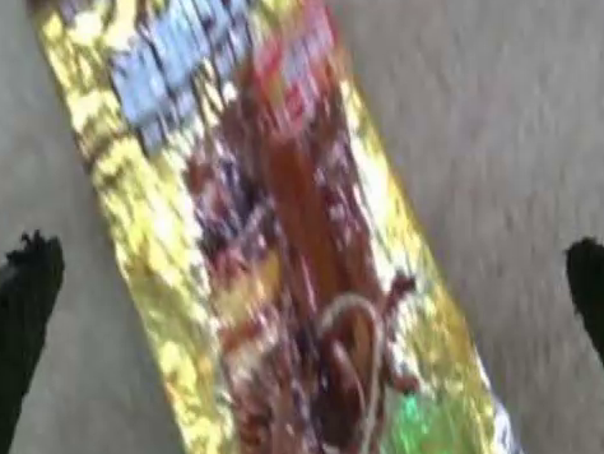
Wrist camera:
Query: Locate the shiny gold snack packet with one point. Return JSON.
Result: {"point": [280, 299]}
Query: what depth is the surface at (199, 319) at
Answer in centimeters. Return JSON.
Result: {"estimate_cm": 15}
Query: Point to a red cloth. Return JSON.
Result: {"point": null}
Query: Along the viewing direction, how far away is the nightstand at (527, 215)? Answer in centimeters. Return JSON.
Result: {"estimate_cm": null}
